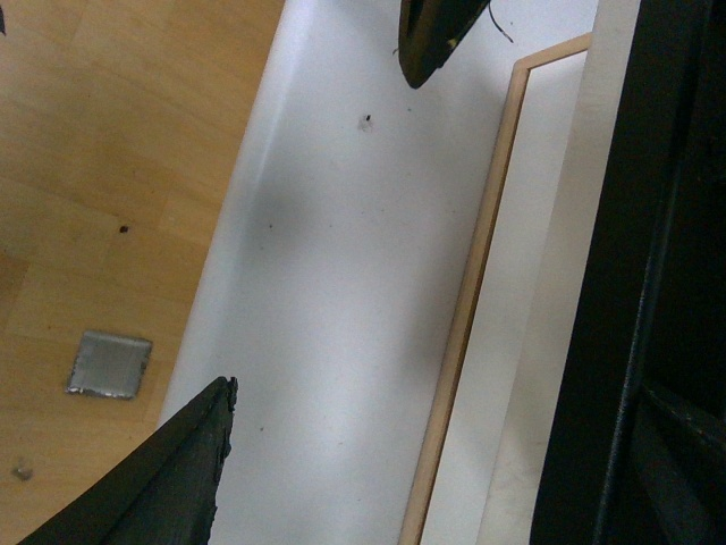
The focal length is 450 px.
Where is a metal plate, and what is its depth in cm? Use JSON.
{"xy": [108, 363], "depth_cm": 80.4}
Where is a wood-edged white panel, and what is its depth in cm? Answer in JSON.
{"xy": [511, 285], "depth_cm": 26.6}
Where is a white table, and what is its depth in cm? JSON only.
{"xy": [342, 227], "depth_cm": 25.9}
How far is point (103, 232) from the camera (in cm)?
81.3
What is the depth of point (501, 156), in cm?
30.4
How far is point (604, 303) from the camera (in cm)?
9.6
